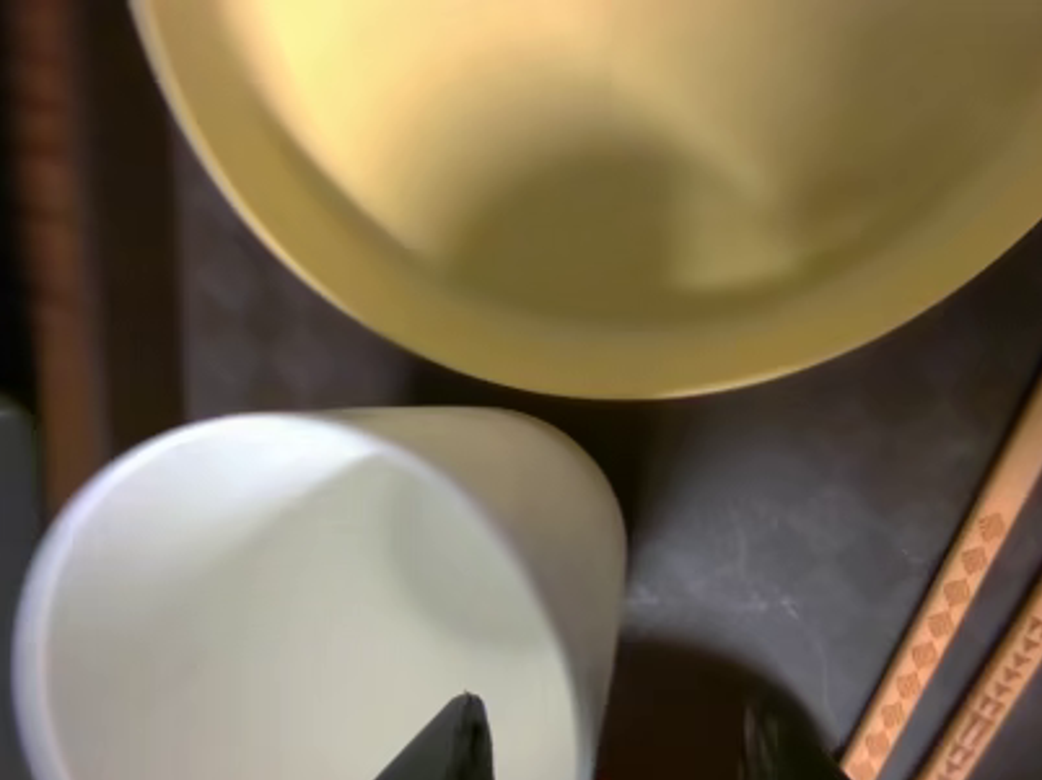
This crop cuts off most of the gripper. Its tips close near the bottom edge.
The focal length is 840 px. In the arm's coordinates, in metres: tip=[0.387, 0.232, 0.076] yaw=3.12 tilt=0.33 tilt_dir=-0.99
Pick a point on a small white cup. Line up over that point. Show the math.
Small white cup: at (408, 509)
Spot straight below the gripper: (682, 568)
Error right in the image: about -0.058 m
Error up in the image: about 0.012 m
Image right, in the arm's axes = (cos(yaw), sin(yaw)) = (cos(3.12), sin(3.12)) = (-1.000, 0.022)
Image up, in the arm's axes = (-sin(yaw), cos(yaw)) = (-0.022, -1.000)
Move = error right * image right + error up * image up = -0.058 * (-1.000, 0.022) + 0.012 * (-0.022, -1.000) = (0.058, -0.013) m
New position = tip + move = (0.387, 0.232) + (0.058, -0.013) = (0.445, 0.219) m
Length of the move = sqrt(0.058^2 + (-0.013)^2) = 0.059 m
Already lined up (within 0.02 m)? 0.059 >= 0.02, so no
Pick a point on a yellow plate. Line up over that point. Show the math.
Yellow plate: at (631, 198)
Spot straight below the gripper: (682, 568)
Error right in the image: about -0.012 m
Error up in the image: about 0.075 m
Image right, in the arm's axes = (cos(yaw), sin(yaw)) = (cos(3.12), sin(3.12)) = (-1.000, 0.022)
Image up, in the arm's axes = (-sin(yaw), cos(yaw)) = (-0.022, -1.000)
Move = error right * image right + error up * image up = -0.012 * (-1.000, 0.022) + 0.075 * (-0.022, -1.000) = (0.010, -0.075) m
New position = tip + move = (0.387, 0.232) + (0.010, -0.075) = (0.397, 0.157) m
Length of the move = sqrt(0.010^2 + (-0.075)^2) = 0.076 m
Already lined up (within 0.02 m)? 0.076 >= 0.02, so no
